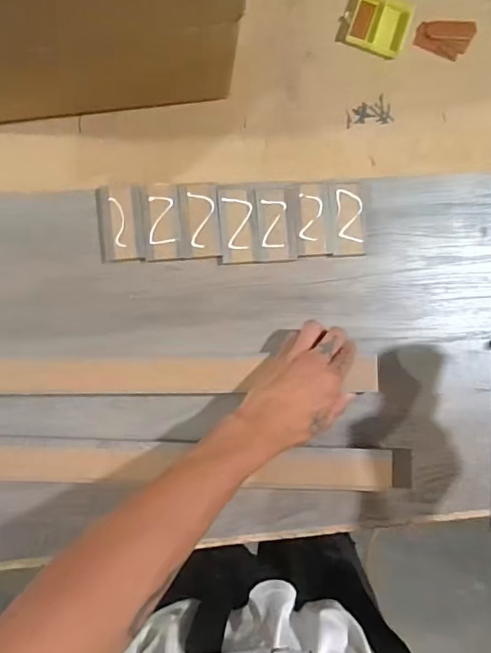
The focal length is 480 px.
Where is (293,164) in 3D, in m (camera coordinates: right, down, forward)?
(0.054, -0.182, 0.532)

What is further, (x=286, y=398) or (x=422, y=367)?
(x=422, y=367)

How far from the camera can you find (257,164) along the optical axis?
53.0 cm

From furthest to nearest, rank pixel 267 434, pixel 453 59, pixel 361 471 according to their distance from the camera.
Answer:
pixel 453 59 > pixel 361 471 > pixel 267 434

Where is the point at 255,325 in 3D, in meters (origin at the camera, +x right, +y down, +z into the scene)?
(0.011, -0.001, 0.513)

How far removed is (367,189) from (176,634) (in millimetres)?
480

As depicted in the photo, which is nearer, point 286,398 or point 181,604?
point 286,398

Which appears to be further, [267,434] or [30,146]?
[30,146]

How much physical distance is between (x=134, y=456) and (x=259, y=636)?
0.200m

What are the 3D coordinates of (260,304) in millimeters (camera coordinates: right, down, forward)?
(15, -23, 509)

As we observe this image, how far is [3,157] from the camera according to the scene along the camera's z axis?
50.5 cm

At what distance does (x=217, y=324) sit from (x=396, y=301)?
0.196 metres

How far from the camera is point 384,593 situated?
1.474m

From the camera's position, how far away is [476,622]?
4.546 ft

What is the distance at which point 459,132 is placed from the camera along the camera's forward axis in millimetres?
550

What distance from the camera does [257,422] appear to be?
0.413 m

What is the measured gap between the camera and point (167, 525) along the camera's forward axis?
0.346m

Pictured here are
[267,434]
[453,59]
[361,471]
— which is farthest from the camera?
[453,59]

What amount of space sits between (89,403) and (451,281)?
41.4 centimetres

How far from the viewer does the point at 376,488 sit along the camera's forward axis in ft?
1.609

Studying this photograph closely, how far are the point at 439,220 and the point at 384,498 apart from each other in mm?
309

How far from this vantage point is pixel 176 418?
1.633ft

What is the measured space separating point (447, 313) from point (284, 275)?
186mm
